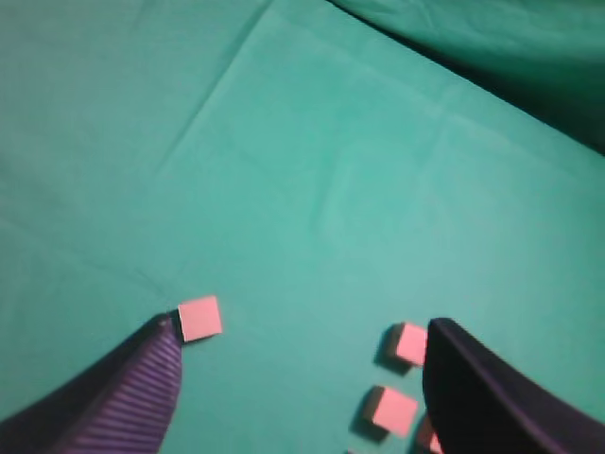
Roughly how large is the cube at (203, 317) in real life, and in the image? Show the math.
Actual span ≈ 3.1 cm
Edge pixels: (180, 322), (219, 314)
Apparent span = √((219 - 180)² + (322 - 314)²) = 40 px
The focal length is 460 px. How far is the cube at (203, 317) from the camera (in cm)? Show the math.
Distance = focal length · actual span / apparent span = 460 · 3.1 / 40 = 35.6 cm
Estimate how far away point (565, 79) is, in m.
0.484
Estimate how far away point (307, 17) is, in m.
0.513
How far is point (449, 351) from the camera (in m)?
0.106
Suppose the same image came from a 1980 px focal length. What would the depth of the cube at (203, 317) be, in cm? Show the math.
Distance = focal length · actual span / apparent span = 1980 · 3.1 / 40 = 153.4 cm
